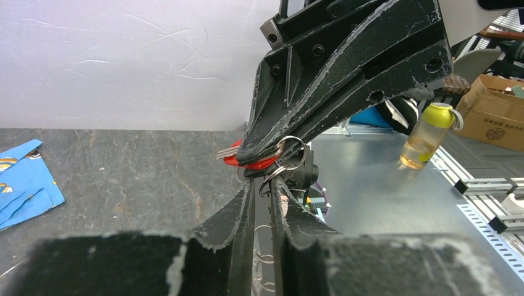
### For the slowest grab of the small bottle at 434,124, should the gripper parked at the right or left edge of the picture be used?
left

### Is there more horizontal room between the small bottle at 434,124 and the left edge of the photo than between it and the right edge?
yes

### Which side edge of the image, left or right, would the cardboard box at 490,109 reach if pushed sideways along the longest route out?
left

